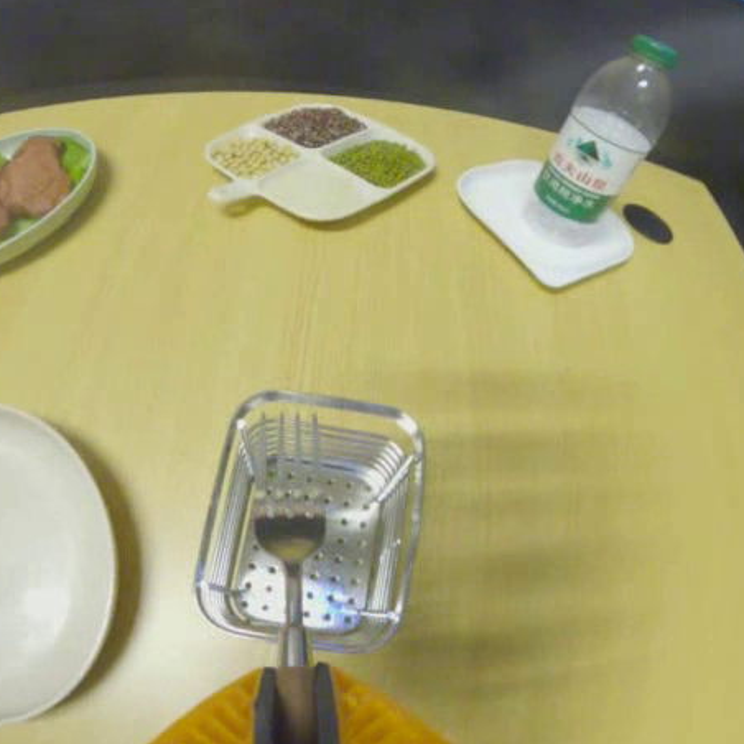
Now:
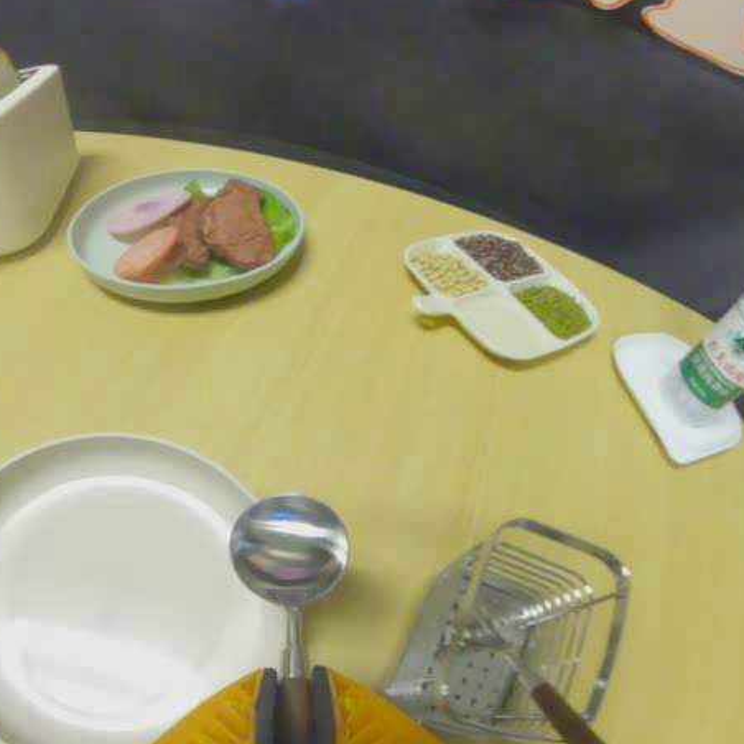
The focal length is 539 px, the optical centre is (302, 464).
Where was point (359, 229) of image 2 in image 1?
[164, 142]
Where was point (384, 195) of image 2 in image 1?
[190, 101]
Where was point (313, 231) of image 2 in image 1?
[115, 159]
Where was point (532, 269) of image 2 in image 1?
[352, 128]
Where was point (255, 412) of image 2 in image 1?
[70, 347]
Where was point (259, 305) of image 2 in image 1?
[66, 246]
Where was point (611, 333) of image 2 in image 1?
[453, 171]
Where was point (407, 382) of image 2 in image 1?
[217, 275]
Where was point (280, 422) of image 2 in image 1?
[94, 349]
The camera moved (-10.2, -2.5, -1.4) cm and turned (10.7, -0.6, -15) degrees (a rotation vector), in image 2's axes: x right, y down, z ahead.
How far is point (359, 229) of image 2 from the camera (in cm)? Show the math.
In image 1: (164, 142)
Lens distortion: too large to triangulate
Depth by eye ≈ 50.0 cm
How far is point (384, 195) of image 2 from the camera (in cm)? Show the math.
In image 1: (190, 101)
Lens distortion: too large to triangulate
Depth by eye ≈ 55.0 cm
